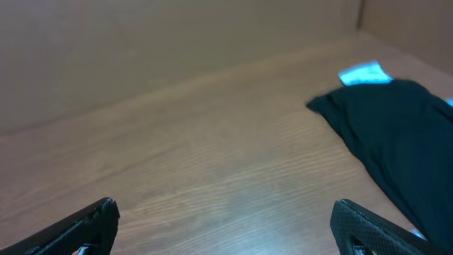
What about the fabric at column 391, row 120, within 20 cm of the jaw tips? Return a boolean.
False
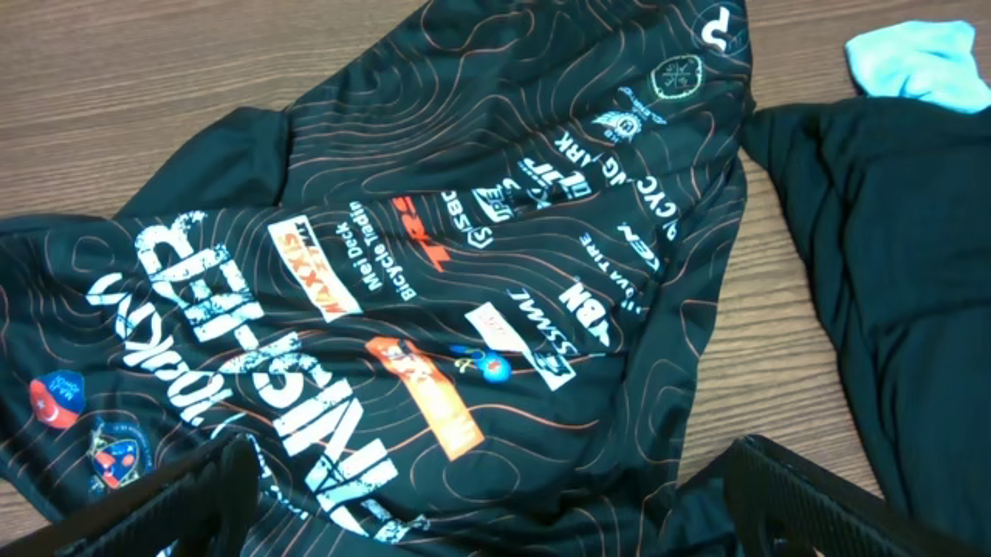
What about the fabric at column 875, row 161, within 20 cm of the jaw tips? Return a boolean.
False
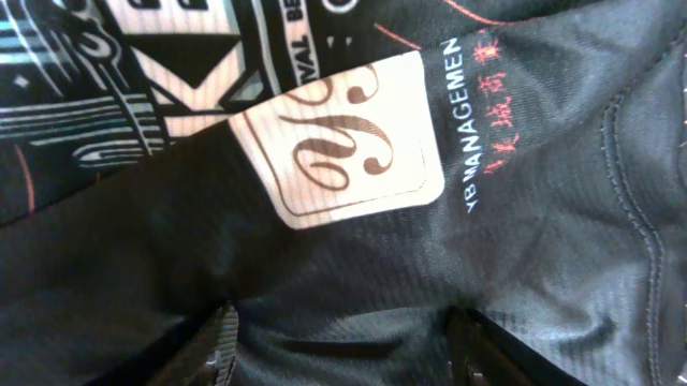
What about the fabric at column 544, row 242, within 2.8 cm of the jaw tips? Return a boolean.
False
